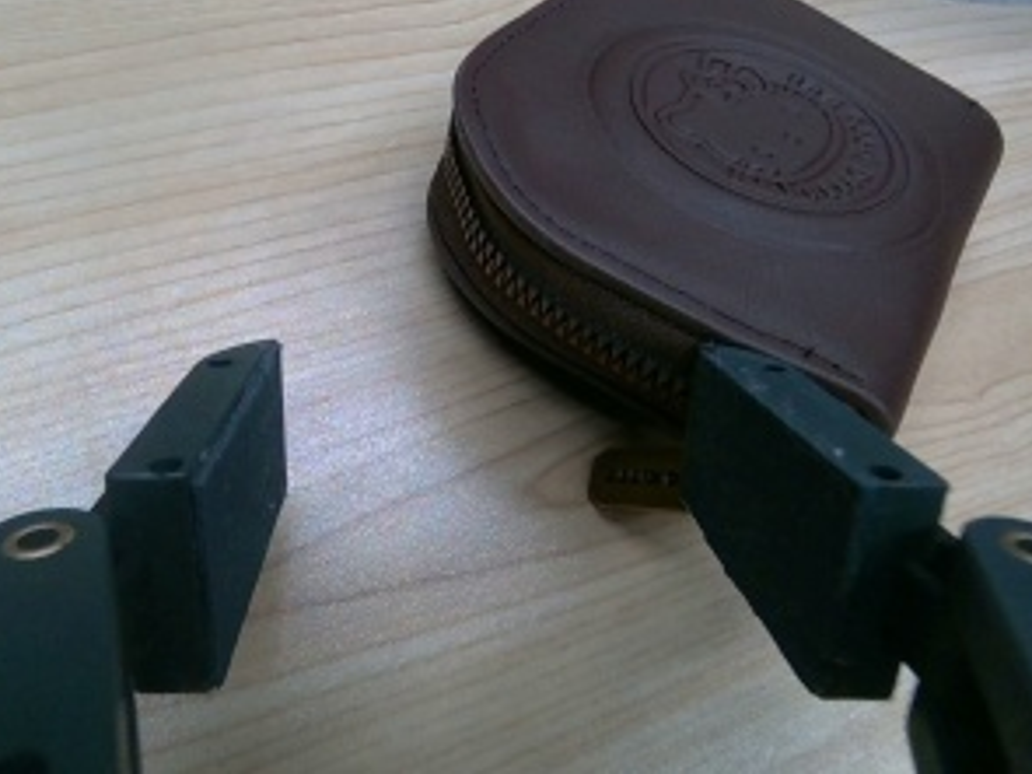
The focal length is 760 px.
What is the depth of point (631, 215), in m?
0.116
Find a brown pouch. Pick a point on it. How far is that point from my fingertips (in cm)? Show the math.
Where the fingertips would meet: pixel (477, 404), depth ~ 11.4 cm
Brown pouch: pixel (715, 173), depth ~ 12.4 cm
Ahead = object depth - fingertip depth = 12.4 - 11.4 = 1.0 cm
Right of the fingertips ~ 4.0 cm
Down from the fingertips ~ -3.7 cm
Distance = sqrt(ahead**2 + right**2 + down**2) = sqrt(1.0**2 + 4.0**2 + (-3.7)**2) = 5.5 cm
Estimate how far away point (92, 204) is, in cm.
14.2
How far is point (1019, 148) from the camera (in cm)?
18.9
